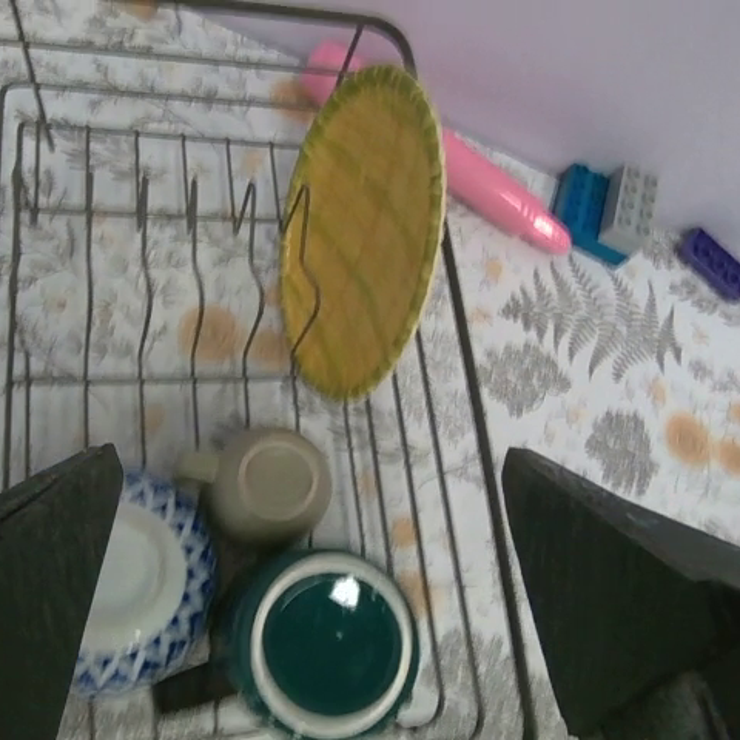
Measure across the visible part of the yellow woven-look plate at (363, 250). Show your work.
Physical span ~ 16.8 cm
Edge pixels: (346, 398), (379, 66)
Span in the image = sqrt((379 - 346)**2 + (398 - 66)**2) = 334 px
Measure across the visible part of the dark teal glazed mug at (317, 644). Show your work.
Physical span ~ 8.2 cm
Edge pixels: (225, 644), (418, 644)
Span in the image = 418 - 225 = 193 px
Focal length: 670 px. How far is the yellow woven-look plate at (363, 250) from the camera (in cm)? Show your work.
Distance = focal length * physical span / span in the image = 670 * 16.8 / 334 = 33.7 cm
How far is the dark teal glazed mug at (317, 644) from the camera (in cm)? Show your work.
Distance = focal length * physical span / span in the image = 670 * 8.2 / 193 = 28.5 cm
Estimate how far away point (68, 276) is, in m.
0.411
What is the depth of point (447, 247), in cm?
48.8
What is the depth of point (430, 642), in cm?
39.5
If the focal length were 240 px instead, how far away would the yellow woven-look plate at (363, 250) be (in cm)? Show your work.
Distance = focal length * physical span / span in the image = 240 * 16.8 / 334 = 12.1 cm
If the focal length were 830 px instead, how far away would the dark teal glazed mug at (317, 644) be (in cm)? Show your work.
Distance = focal length * physical span / span in the image = 830 * 8.2 / 193 = 35.3 cm
